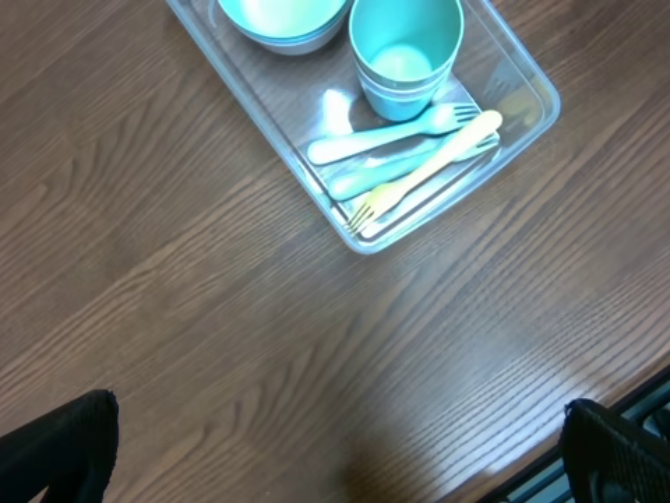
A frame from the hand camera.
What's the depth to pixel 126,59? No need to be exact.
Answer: Looks like 44cm.
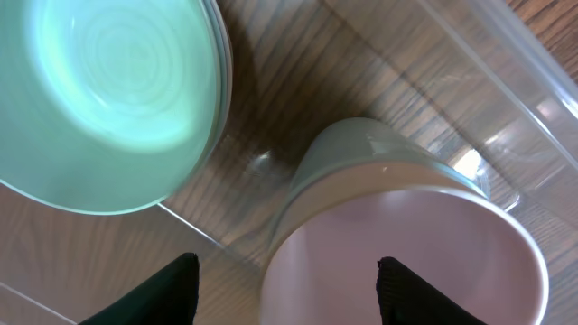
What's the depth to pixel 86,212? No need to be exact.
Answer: Looks like 13cm.
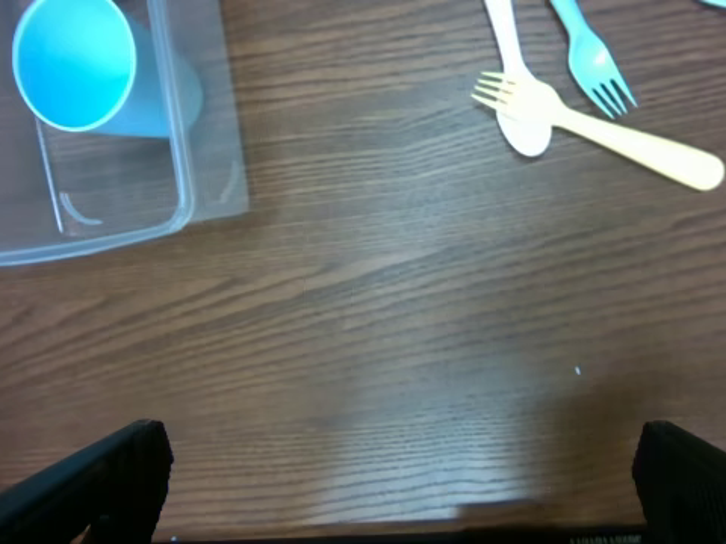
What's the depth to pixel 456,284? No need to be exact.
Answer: Looks like 33cm.
